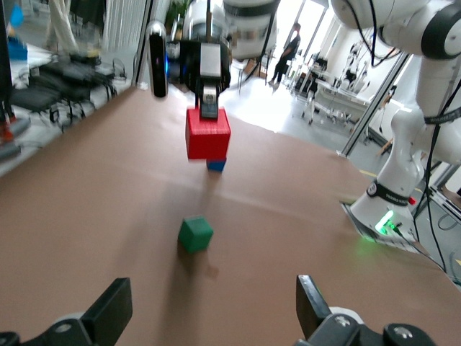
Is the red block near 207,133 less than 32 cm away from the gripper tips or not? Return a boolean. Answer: True
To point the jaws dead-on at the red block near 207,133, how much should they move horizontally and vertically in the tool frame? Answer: 1.9 cm to the left, 9.7 cm up
